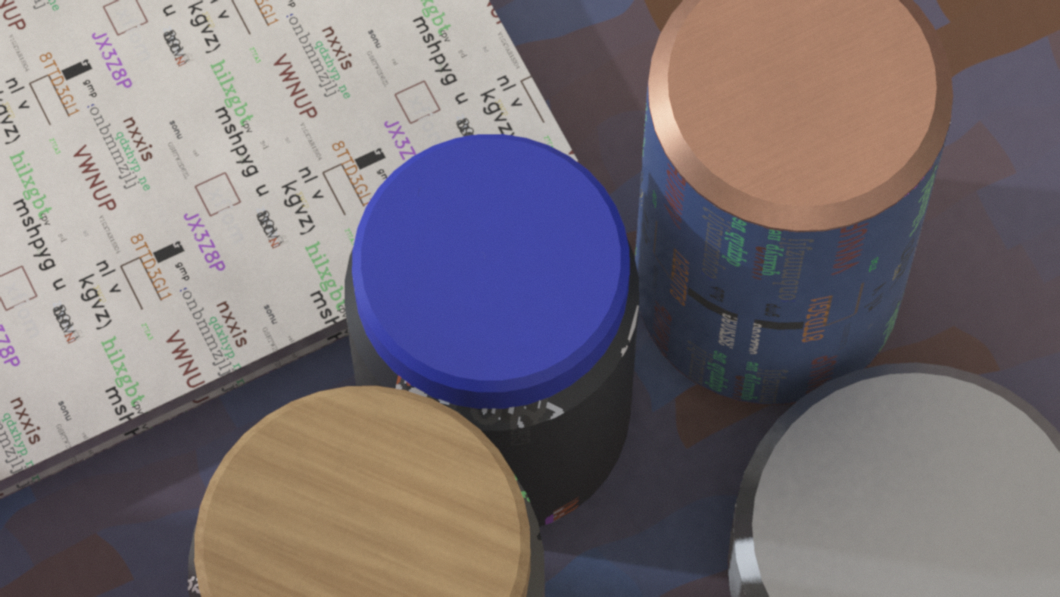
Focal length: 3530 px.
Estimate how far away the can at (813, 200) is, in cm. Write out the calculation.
Actual size ≈ 6.5 cm
Edges: (640, 188), (926, 209)
Size in pixels = √((926 − 640)² + (209 − 188)²) = 287 px
Depth = focal length × actual size ÷ size in pixels = 3530 × 6.5 ÷ 287 = 79.9 cm
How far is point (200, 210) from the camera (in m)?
0.87
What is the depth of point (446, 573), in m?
0.70
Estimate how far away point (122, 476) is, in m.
0.86
